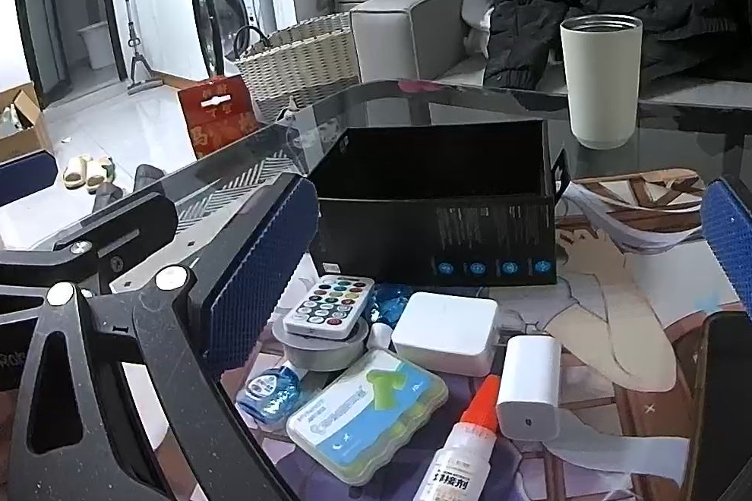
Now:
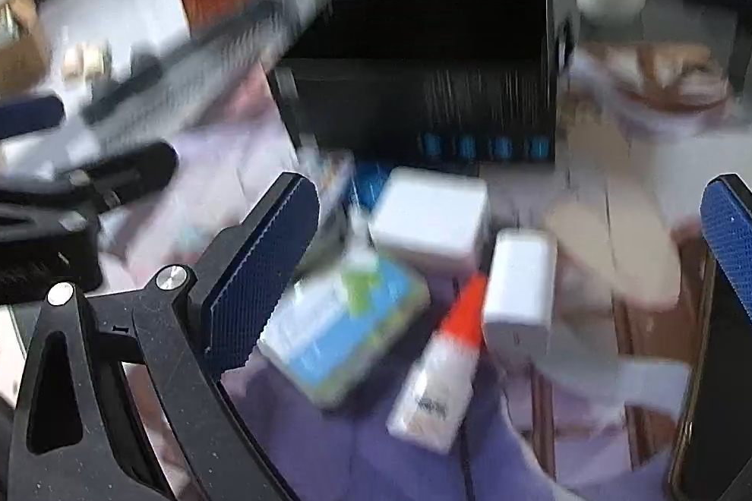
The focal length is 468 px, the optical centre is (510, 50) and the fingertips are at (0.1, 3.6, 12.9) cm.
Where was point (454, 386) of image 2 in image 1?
[473, 463]
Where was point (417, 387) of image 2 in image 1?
[439, 465]
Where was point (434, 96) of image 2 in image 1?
[445, 222]
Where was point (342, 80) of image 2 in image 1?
[360, 211]
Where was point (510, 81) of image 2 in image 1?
[513, 205]
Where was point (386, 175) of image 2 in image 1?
[406, 299]
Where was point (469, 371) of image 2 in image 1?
[486, 451]
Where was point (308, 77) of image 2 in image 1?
[329, 209]
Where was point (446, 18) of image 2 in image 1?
[451, 148]
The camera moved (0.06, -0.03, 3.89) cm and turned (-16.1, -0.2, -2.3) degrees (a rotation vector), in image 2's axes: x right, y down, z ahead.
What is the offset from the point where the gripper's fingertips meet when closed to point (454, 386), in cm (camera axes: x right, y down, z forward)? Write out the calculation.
In image 1: (473, 463)
Lens distortion: too large to triangulate
Depth ~ 15.4 cm
Right of the camera ~ -2.3 cm
Down from the camera ~ 13.8 cm
Offset = (right, down, depth) - fingertips = (-2.3, 13.8, 15.4) - (0.1, 3.6, 12.9) = (-2.4, 10.2, 2.5) cm
Would closing now pinch that exact spot? no
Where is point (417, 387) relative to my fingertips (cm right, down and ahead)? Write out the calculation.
In image 1: (439, 465)
Lens distortion: too large to triangulate
Depth ~ 15.2 cm
Right of the camera ~ -3.8 cm
Down from the camera ~ 13.9 cm
Offset = (right, down, depth) - fingertips = (-3.8, 13.9, 15.2) - (0.1, 3.6, 12.9) = (-3.9, 10.3, 2.3) cm
Would closing now pinch that exact spot? no
